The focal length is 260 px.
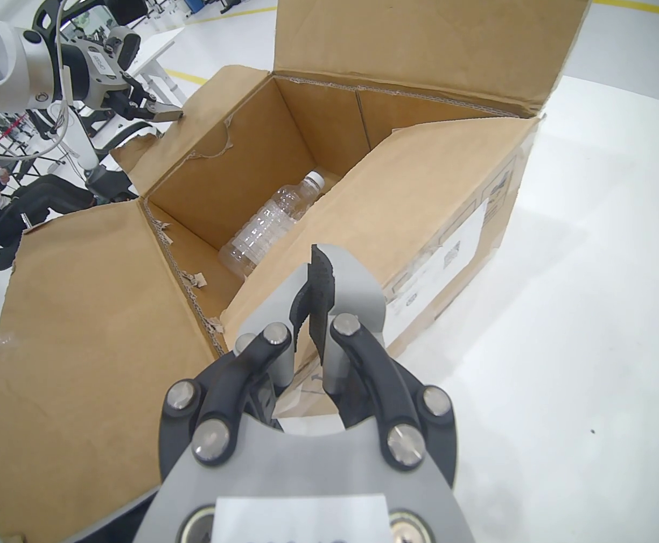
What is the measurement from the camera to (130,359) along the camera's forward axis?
144 millimetres

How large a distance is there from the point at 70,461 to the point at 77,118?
243.4cm

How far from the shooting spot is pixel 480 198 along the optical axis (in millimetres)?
151

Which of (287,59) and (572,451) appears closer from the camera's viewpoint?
(572,451)

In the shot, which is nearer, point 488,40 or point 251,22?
point 488,40

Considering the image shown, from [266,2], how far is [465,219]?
477.6 cm

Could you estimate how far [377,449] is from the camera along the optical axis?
0.062m

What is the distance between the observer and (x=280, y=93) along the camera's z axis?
329 millimetres

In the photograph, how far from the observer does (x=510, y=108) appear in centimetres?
15.5

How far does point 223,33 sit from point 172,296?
4.586 m

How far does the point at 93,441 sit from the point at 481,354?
288 mm

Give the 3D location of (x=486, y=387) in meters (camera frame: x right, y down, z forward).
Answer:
(0.138, 0.103, 0.233)

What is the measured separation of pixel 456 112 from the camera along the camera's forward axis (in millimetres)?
184

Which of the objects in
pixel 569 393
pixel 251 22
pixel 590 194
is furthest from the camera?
pixel 251 22

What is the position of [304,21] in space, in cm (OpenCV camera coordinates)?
(-2.7, -26.8, 25.5)

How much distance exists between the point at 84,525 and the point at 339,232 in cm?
19.7

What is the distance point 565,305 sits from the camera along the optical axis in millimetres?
236

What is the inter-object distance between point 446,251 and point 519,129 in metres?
0.082

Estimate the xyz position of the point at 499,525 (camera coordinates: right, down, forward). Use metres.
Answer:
(0.131, 0.195, 0.189)

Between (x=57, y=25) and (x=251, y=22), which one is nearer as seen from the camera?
(x=57, y=25)

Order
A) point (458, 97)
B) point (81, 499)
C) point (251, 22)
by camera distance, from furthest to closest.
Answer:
point (251, 22) > point (458, 97) > point (81, 499)

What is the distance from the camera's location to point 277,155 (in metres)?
0.373

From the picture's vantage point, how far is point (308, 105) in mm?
311
